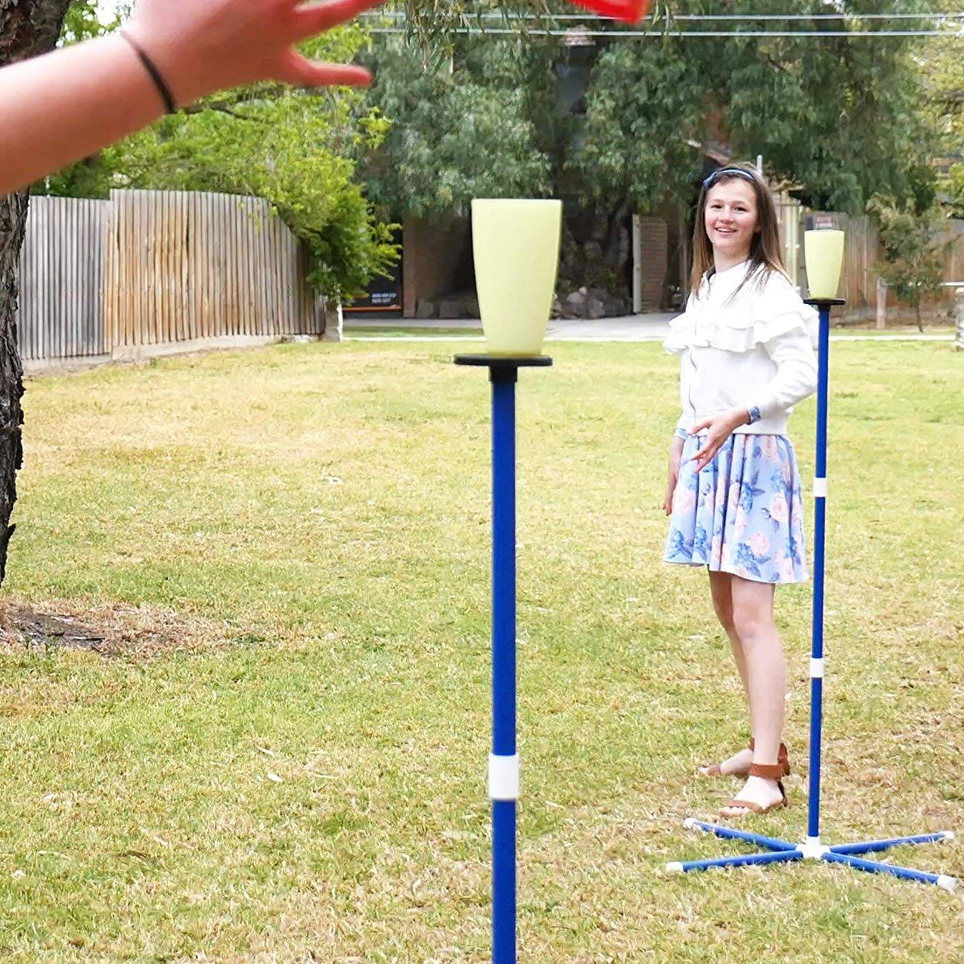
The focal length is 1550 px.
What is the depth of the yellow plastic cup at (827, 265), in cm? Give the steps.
Edges: (824, 229), (824, 300)
Physical size ≈ 18.8 cm
Size in the image = 300 - 229 = 71 px
Depth = focal length * physical size / size in the image = 1550 * 18.8 / 71 = 410.4 cm
